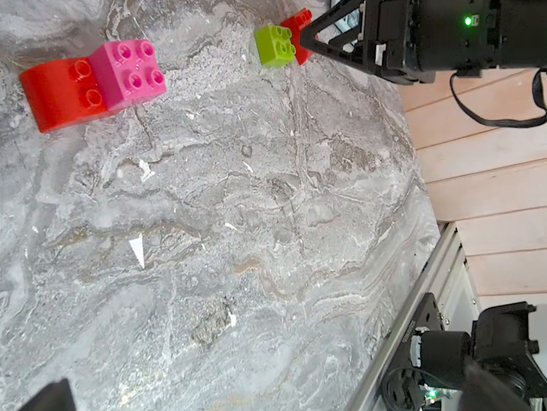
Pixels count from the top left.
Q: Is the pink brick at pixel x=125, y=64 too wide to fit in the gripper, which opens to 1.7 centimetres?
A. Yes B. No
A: A. Yes
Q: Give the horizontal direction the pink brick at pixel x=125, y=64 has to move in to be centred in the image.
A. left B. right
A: B. right
